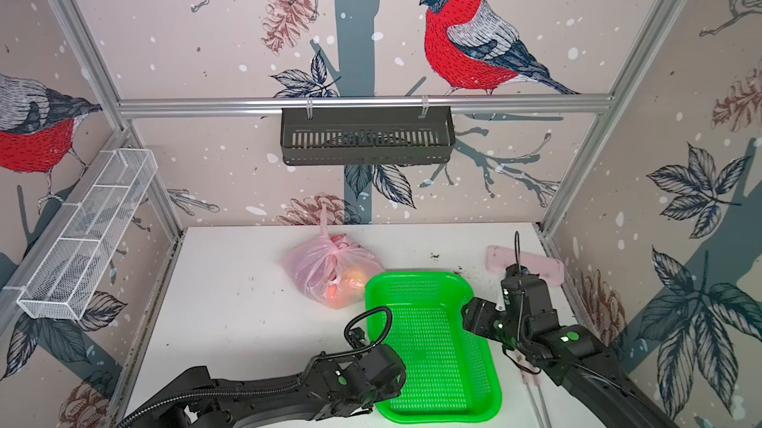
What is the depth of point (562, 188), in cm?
116.5
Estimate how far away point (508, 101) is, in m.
0.949
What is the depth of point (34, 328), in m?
0.724
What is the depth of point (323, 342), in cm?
99.0
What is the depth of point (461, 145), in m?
1.085
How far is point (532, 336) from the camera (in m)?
0.596
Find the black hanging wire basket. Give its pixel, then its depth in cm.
(309, 136), 97.4 cm
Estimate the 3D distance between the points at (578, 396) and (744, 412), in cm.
37.4
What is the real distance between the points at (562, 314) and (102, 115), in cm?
128.2
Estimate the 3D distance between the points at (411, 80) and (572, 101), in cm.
40.2
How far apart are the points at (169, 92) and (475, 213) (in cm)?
95.5
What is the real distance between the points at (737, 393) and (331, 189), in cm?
99.5
